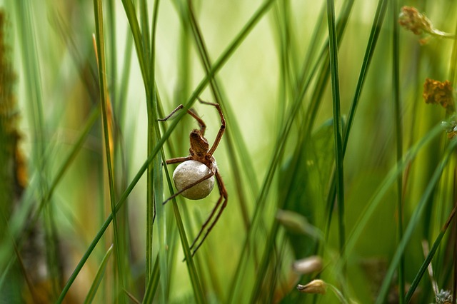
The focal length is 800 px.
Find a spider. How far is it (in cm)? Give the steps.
Pixel: (210, 162)
Edges: (194, 253), (198, 98)
Span in pixels = √((198 - 194)² + (253 - 98)²) = 155 px
Real span ≈ 3.9 cm
Depth = focal length · real span / span in pixels = 800 · 3.9 / 155 = 20.1 cm
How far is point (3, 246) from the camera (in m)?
0.202
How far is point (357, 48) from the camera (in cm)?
29.8
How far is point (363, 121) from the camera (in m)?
0.272
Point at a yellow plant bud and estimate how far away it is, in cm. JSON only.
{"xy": [313, 287], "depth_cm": 16.7}
